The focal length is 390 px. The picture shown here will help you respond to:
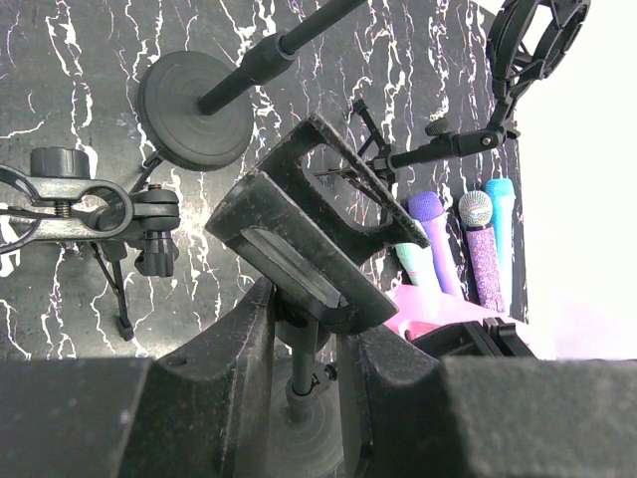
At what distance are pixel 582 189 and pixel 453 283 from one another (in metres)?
0.37

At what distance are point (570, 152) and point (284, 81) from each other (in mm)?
596

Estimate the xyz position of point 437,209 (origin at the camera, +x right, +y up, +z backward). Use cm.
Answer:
(16.9, 4.4, -52.1)

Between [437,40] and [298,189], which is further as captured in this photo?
[437,40]

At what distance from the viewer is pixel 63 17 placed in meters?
0.30

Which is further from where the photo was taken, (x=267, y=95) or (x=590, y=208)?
(x=590, y=208)

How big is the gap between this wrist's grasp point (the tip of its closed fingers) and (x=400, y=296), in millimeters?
380

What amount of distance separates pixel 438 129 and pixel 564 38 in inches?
4.24

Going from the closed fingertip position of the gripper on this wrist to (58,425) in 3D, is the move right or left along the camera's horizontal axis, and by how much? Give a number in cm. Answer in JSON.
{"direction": "left", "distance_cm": 1.8}

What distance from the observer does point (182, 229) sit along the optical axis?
14.04 inches

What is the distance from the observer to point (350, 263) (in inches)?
3.79

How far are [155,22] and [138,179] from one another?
0.14 metres

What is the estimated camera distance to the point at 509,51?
0.25 metres

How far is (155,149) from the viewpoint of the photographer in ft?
1.13

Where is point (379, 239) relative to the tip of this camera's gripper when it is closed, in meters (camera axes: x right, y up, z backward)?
(0.021, 0.019, 0.040)

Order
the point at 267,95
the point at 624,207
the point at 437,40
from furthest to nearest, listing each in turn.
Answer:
the point at 624,207, the point at 437,40, the point at 267,95

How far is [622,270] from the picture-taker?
0.67 metres

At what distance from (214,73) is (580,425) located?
39.4 centimetres

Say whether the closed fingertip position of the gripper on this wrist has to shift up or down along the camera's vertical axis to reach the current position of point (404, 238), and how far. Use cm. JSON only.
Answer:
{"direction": "up", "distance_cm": 1.9}

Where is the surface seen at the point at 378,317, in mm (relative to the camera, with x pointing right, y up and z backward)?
(18, -20, -102)

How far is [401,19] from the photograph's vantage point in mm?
562

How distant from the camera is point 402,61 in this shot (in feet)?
1.84

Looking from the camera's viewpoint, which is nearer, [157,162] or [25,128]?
[25,128]

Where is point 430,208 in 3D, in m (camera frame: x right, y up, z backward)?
(0.159, 0.045, -0.519)

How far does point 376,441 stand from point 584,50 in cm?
89.8

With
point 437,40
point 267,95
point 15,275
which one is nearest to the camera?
point 15,275

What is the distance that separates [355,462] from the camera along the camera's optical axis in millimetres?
79
